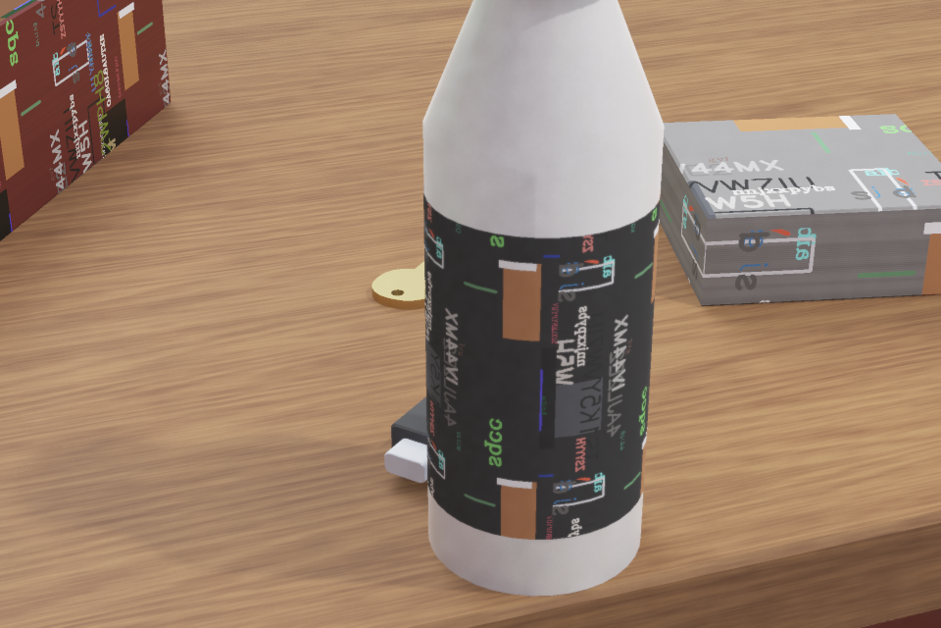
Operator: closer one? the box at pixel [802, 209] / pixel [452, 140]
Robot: Pixel [452, 140].
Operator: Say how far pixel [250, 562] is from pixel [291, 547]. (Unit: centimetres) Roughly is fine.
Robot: ~1 centimeter.
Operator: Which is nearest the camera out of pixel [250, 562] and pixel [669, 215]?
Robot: Pixel [250, 562].
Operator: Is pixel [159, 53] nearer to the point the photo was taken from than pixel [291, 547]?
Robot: No.
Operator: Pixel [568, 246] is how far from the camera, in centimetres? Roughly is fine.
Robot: ~33 centimeters.
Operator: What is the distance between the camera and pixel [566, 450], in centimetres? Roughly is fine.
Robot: ~35 centimeters.
